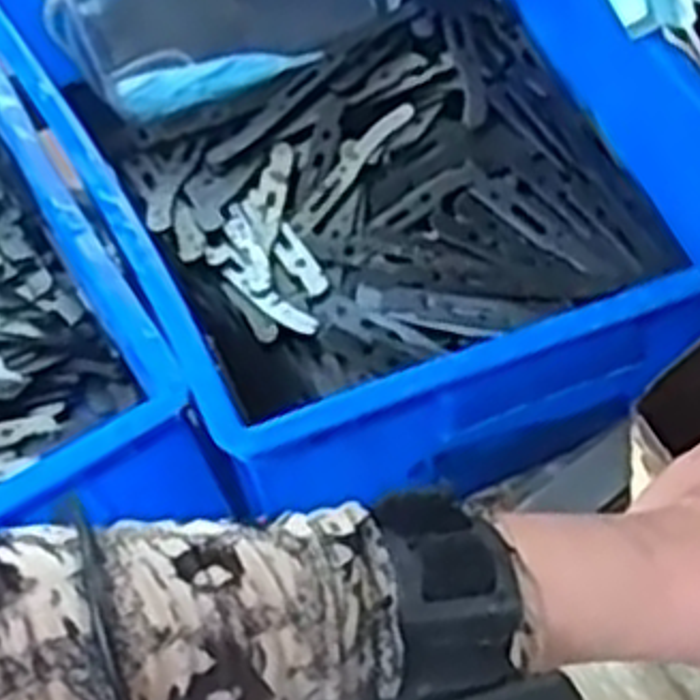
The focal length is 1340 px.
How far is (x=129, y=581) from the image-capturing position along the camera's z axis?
332 millimetres

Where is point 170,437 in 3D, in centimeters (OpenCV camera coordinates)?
(-8.0, 4.0, 60.7)

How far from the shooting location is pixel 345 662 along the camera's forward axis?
0.351 meters

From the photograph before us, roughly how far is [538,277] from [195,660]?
0.464 metres

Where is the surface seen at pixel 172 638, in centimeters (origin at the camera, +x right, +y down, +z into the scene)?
(-4.4, 7.1, 32.9)

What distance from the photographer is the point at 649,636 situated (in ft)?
1.265

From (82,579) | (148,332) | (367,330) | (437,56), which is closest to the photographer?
(82,579)

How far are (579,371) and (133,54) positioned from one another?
378mm

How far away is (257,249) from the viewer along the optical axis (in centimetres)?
77.8

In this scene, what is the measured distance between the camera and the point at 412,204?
796 mm

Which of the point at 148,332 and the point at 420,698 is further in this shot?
the point at 148,332

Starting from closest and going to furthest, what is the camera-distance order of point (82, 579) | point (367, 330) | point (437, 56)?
point (82, 579)
point (367, 330)
point (437, 56)

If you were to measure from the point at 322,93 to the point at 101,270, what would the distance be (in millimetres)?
233

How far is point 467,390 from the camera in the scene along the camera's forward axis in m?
0.617

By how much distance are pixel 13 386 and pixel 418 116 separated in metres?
0.285

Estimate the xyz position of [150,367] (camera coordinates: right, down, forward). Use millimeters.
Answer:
(-92, 9, 637)

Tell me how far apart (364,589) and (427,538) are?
2.6cm

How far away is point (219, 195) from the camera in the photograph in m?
0.808

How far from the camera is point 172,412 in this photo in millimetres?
609

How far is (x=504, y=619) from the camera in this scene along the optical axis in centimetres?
36.7

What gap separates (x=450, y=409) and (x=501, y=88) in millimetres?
278
